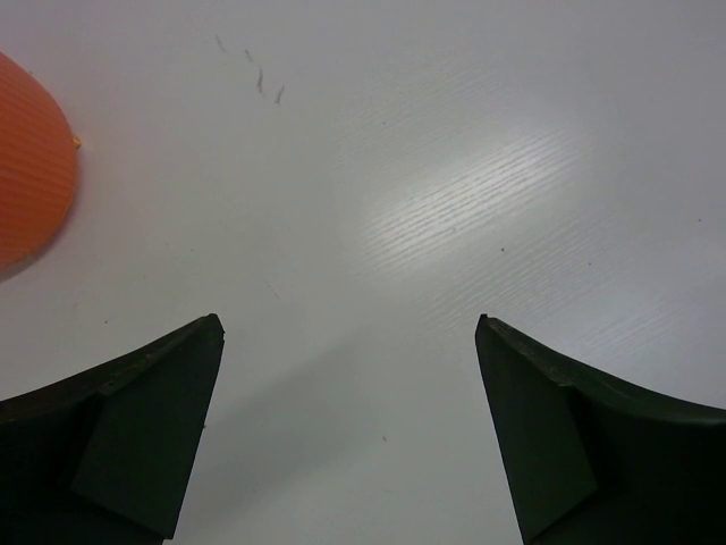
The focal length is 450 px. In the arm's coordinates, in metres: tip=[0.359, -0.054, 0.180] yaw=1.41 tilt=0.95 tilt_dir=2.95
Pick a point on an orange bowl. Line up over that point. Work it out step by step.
Orange bowl: at (39, 164)
Going straight down, the gripper lands at: (344, 317)
Gap right in the picture: about -0.180 m
Gap up in the picture: about 0.091 m
Picture right, in the arm's axes = (cos(yaw), sin(yaw)) = (cos(1.41), sin(1.41)) = (0.160, 0.987)
Picture up, in the arm's axes = (-sin(yaw), cos(yaw)) = (-0.987, 0.160)
Move = gap right * picture right + gap up * picture up = -0.180 * (0.160, 0.987) + 0.091 * (-0.987, 0.160) = (-0.119, -0.163) m
New position = tip + move = (0.359, -0.054) + (-0.119, -0.163) = (0.240, -0.217) m
Length of the move = sqrt((-0.119)^2 + (-0.163)^2) = 0.202 m
Lined up before moving (within 0.02 m)? 0.202 >= 0.02, so no
